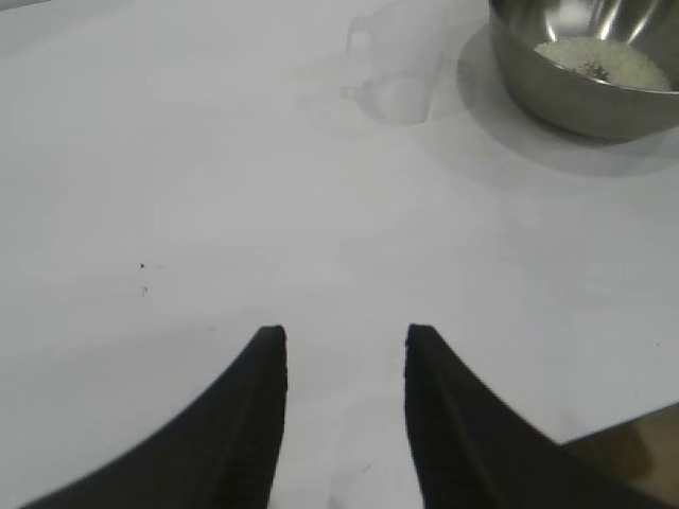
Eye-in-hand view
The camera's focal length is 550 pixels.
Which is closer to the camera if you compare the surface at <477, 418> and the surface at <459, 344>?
The surface at <477, 418> is in front.
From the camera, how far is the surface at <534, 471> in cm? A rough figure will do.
Around 7 centimeters.
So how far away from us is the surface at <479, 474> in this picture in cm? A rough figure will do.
Roughly 7 centimeters from the viewpoint.
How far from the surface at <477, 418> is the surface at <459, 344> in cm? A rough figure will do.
Best guess: 28 centimeters.
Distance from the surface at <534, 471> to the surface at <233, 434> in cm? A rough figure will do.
Looks like 4 centimeters.
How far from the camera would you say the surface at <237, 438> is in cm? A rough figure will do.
Looks like 8 centimeters.
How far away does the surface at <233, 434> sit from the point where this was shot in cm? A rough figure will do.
8 centimeters from the camera.
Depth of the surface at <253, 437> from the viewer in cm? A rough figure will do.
Looks like 9 centimeters.
